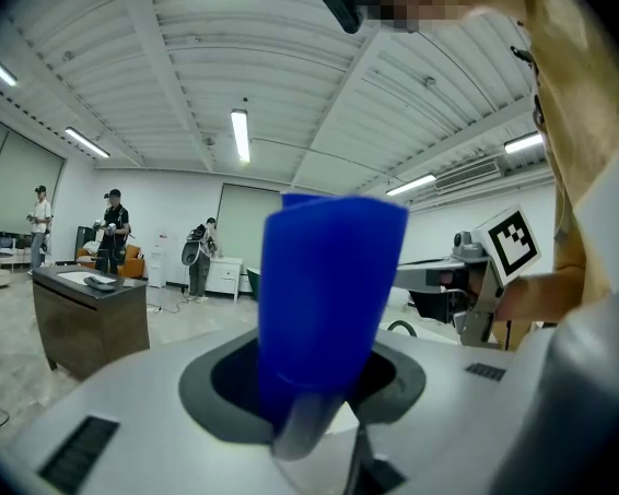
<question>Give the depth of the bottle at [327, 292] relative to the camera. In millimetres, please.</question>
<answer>59 millimetres, roughly.</answer>
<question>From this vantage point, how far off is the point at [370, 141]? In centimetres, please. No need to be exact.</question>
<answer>Depth: 215 centimetres.</answer>
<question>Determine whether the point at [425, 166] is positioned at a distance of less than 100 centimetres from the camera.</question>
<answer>No</answer>
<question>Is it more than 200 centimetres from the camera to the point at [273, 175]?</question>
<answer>Yes</answer>
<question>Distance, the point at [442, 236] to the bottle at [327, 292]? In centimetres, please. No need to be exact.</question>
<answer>~435 centimetres</answer>
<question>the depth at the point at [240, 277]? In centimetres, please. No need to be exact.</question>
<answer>Close to 318 centimetres.</answer>
